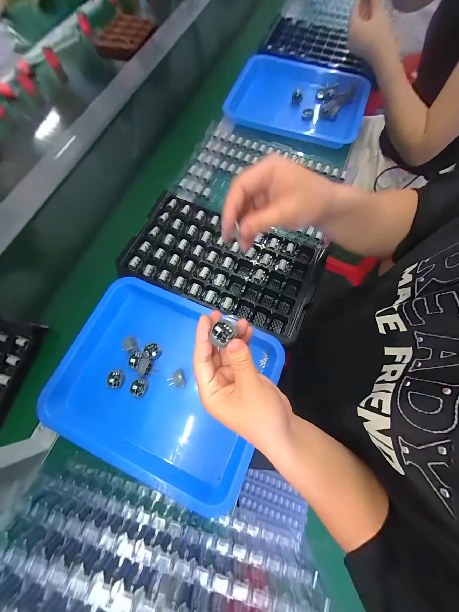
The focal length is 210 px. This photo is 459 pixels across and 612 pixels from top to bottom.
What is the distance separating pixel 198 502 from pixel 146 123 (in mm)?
1783

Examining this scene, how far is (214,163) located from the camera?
0.49m

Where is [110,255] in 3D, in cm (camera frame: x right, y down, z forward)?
(-104.5, -44.9, 187.0)

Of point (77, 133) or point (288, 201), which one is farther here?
point (77, 133)

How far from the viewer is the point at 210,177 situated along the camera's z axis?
0.48m

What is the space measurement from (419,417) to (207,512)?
285 mm

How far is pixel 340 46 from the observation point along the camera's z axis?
604mm

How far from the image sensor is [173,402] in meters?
0.35

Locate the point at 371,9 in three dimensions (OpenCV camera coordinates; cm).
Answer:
(30.3, -63.2, 45.2)

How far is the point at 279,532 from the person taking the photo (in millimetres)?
291

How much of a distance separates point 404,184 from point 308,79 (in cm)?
40.8

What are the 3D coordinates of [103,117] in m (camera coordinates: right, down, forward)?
(-0.680, -1.016, 1.142)

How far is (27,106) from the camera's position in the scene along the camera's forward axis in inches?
26.51

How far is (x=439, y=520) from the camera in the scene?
6.42 inches

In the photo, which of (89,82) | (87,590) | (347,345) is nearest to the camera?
(87,590)

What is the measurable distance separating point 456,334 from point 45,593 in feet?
1.36

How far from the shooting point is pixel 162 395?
1.155 feet

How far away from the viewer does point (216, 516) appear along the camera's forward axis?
28.6cm

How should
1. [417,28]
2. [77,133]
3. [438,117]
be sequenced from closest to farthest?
[438,117] < [417,28] < [77,133]

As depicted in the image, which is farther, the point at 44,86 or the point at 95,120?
the point at 95,120

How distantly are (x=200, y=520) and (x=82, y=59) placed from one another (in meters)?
1.72

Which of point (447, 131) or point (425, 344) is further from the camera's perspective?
point (447, 131)

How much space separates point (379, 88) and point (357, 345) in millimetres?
723
